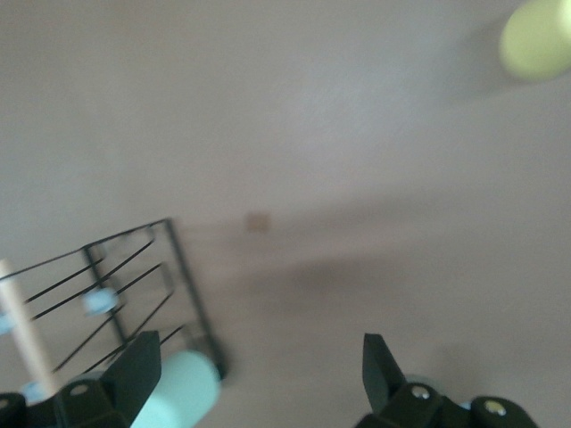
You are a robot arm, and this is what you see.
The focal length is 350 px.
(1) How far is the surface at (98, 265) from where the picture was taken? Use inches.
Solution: 18.3
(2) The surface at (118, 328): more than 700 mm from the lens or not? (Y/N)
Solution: N
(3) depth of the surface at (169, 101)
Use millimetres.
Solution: 409
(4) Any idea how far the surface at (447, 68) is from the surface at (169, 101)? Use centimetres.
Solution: 31.0
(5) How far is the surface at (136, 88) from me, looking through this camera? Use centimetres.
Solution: 41.3
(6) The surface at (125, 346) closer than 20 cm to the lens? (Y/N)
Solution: N
